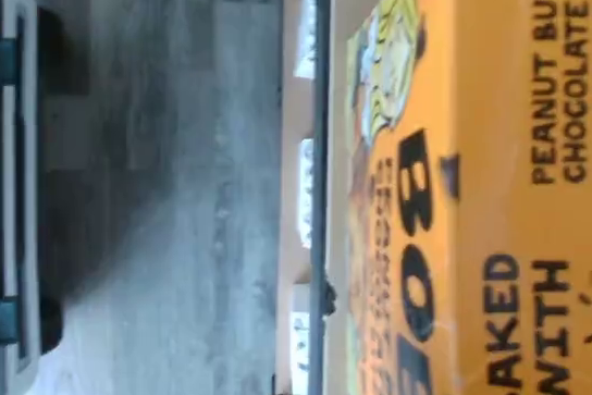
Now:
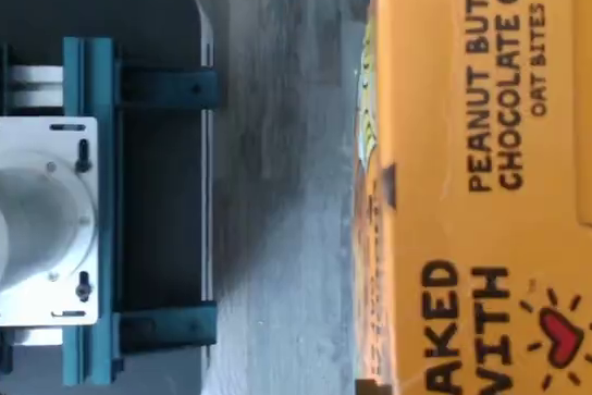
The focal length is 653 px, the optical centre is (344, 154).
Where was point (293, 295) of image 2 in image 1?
[162, 293]
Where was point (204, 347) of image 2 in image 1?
[13, 347]
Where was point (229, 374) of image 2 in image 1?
[91, 379]
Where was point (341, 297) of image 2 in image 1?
[214, 294]
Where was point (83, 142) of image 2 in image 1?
out of view
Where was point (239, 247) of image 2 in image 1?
[103, 243]
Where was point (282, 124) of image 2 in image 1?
[149, 111]
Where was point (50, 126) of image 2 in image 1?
out of view
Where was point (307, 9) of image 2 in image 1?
out of view
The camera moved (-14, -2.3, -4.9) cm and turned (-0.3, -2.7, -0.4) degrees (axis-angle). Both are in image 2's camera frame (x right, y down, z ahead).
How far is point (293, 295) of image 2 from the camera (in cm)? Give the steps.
Same point in image 1: (162, 293)
Lens distortion: small
Without the rotation = (162, 293) rotated by (0.3, 2.7, 0.4) degrees = (194, 287)
Shift in x = 194 - 293 = -99 px
Pixels from centre = 194 - 344 = -150 px
Depth = (focal length · move right - pixels from centre · move ahead) / shift = (653 · (-14) - (-150) · (-4.9)) / (-99) = (-9142 - 735) / (-99) = -9877 / (-99) = 99.8 cm
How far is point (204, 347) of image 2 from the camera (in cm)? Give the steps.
Same point in image 1: (13, 347)
Lens distortion: small
Without the rotation = (13, 347) rotated by (0.3, 2.7, 0.4) degrees = (50, 337)
Shift in x = 50 - 204 = -154 px
Pixels from centre = 50 - 344 = -294 px
Depth = (focal length · move right - pixels from centre · move ahead) / shift = (653 · (-14) - (-294) · (-4.9)) / (-154) = (-9142 - 1440.6) / (-154) = -10582.6 / (-154) = 68.7 cm
